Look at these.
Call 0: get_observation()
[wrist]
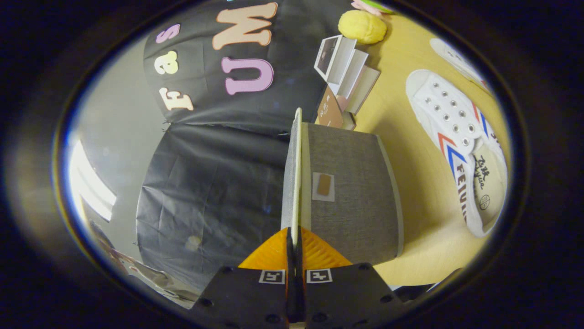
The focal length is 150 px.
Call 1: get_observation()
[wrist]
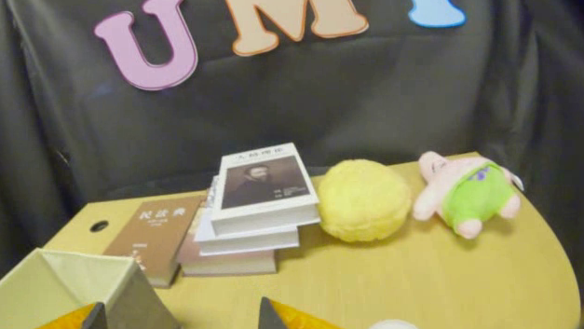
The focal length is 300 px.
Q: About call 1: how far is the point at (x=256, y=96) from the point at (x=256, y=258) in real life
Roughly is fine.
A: 546 millimeters
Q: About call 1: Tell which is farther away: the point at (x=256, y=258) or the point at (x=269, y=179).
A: the point at (x=269, y=179)
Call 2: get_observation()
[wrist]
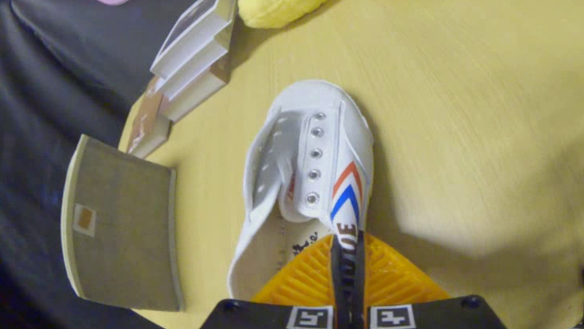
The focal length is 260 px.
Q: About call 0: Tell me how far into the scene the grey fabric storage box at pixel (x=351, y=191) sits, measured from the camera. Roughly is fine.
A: 196 millimeters
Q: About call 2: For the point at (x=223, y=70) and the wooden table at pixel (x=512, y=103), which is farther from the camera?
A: the point at (x=223, y=70)
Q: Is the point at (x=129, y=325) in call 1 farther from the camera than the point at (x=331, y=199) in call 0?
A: yes
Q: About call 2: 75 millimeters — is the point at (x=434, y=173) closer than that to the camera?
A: no
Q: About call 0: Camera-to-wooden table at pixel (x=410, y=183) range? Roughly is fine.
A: 197 millimeters
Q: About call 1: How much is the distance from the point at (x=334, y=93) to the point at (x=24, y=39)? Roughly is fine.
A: 1088 millimeters
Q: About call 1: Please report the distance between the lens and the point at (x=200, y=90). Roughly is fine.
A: 854 millimeters
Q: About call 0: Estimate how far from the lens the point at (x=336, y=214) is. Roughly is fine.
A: 175 millimeters
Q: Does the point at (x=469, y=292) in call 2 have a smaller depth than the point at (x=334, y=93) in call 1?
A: yes
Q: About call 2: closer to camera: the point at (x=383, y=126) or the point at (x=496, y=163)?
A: the point at (x=496, y=163)
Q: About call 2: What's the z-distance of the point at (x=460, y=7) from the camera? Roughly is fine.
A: 193 millimeters
